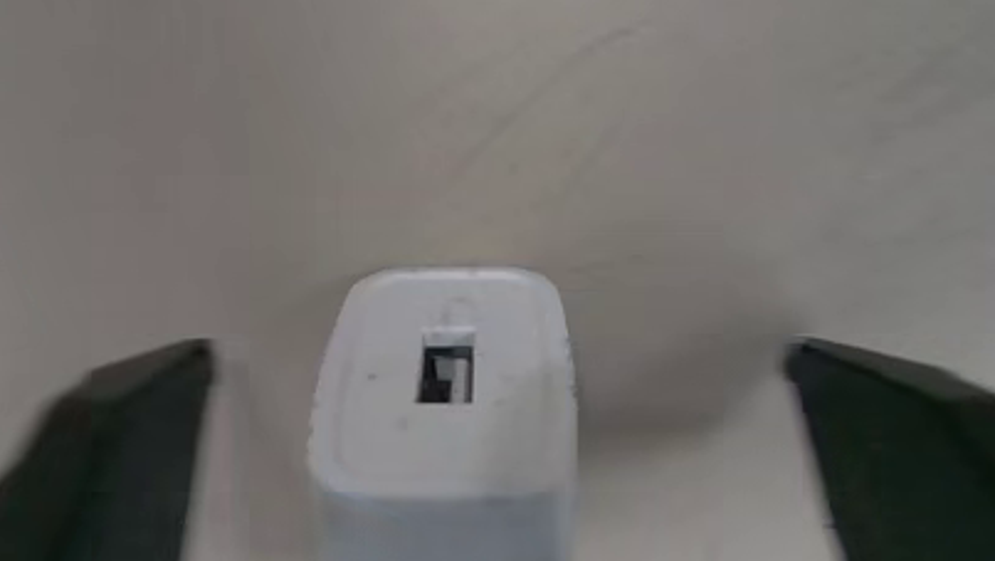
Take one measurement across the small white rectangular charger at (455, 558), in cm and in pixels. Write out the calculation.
True size ≈ 2.1 cm
Endpoints: (322, 558), (569, 558)
Size in the image = 569 - 322 = 247 px
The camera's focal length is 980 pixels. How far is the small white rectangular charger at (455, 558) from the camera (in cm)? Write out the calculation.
Distance from the camera = focal length · true size / size in the image = 980 · 2.1 / 247 = 8.3 cm
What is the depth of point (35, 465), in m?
0.075
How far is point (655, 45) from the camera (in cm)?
8.8
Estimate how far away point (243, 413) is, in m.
0.112
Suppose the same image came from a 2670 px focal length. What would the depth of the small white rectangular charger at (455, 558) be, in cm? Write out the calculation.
Distance from the camera = focal length · true size / size in the image = 2670 · 2.1 / 247 = 22.7 cm
